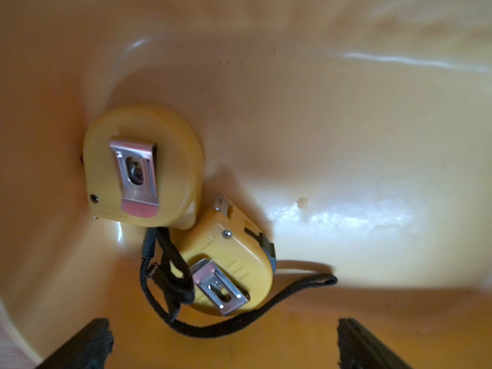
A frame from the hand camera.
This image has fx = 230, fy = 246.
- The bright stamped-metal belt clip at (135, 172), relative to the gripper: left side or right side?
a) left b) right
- a
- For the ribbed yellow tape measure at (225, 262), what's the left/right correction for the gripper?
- Right by 0.4 centimeters
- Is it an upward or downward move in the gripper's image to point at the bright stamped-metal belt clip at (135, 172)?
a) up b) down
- a
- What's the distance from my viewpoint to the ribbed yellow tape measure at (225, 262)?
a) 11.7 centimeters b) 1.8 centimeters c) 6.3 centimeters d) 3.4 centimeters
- a
